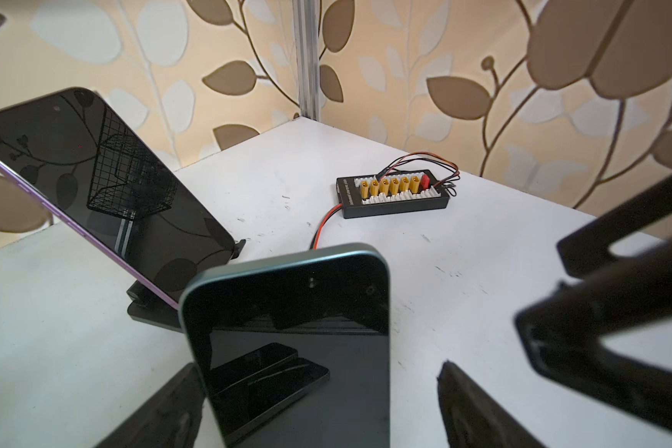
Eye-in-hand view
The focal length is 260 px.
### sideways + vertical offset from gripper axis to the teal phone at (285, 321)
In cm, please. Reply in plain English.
Go 1.2 cm left and 2.1 cm up.

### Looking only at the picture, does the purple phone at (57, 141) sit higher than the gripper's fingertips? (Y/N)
Y.

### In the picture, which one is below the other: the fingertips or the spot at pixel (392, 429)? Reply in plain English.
In the picture, the spot at pixel (392, 429) is below the fingertips.

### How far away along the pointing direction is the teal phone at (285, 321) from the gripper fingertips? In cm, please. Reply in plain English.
Roughly 0.5 cm ahead of the tips.

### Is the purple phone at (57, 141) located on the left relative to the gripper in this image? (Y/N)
Y

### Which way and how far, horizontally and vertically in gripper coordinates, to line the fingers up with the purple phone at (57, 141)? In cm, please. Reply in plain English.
You'd move 15.3 cm left and 6.4 cm up.

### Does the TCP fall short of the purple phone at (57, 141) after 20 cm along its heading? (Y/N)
N

